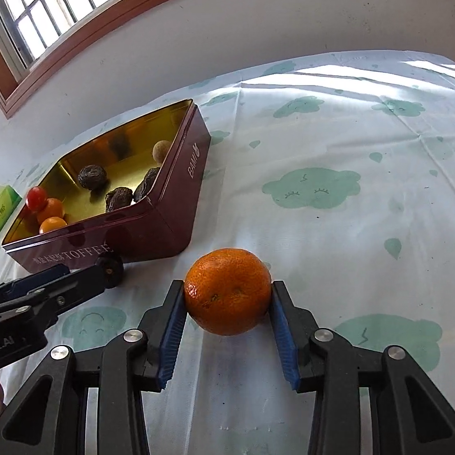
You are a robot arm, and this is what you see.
Which direction should the orange located at 228,284 be pushed, toward the camera or away from the camera, so it ends up the same distance from the lens as the small brown fruit located at 159,150? Answer: away from the camera
An instruction says 'move ___ from the dark fruit located at 91,176 to reach the orange located at 228,284' in the camera's view. Which word would make it wrong, left or right? Answer: left
Suppose the image is rotated so its left edge becomes the top edge. Would the orange located at 228,284 be above or below the small brown fruit located at 159,150? Answer: below
Was the camera aimed too far left to have the small brown fruit located at 159,150 centred? Answer: no
